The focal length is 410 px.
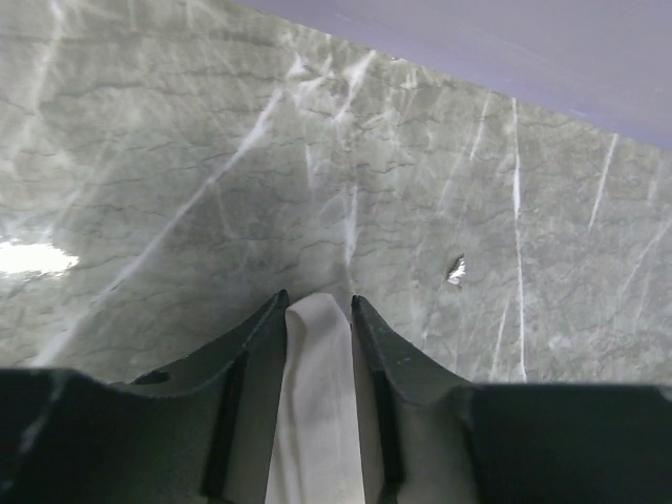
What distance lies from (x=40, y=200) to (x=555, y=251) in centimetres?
23.6

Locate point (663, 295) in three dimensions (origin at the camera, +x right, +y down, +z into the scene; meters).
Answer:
(0.229, 0.028, 0.283)

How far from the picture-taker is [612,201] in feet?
0.823

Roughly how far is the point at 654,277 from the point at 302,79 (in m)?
0.273

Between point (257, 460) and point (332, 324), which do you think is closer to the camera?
point (257, 460)

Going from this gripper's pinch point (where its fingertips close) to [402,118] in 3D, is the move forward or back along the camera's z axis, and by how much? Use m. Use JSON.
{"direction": "forward", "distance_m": 0.027}

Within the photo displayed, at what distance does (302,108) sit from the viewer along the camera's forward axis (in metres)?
0.155

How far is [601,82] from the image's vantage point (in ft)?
0.639

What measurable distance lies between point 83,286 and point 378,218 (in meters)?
0.109

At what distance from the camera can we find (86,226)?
12.4cm

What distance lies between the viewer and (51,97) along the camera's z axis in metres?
0.119

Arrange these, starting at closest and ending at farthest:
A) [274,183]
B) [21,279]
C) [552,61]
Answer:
1. [21,279]
2. [274,183]
3. [552,61]

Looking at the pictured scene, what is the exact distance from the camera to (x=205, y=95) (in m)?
0.139

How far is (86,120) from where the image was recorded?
12.3 cm

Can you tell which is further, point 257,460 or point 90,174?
point 90,174

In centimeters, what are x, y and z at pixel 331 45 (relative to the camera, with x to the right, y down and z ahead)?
(-0.1, -8.2, 16.0)

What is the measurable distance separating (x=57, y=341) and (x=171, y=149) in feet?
0.225

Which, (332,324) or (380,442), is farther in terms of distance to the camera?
(332,324)

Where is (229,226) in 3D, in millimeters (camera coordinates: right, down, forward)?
(-37, -10, 144)

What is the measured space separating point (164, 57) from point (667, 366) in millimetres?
361

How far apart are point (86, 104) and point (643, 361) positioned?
0.342 meters

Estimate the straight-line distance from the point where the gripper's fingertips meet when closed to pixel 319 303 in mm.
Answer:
10

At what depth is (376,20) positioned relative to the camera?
0.155 metres

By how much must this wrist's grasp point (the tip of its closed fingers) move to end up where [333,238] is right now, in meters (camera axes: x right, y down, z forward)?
(0.005, -0.024, 0.014)

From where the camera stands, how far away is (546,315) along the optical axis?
225mm

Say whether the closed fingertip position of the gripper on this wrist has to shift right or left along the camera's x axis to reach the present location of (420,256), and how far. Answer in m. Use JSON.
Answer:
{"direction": "right", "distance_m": 0.044}

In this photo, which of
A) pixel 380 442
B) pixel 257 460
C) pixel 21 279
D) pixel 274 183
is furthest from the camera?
pixel 274 183
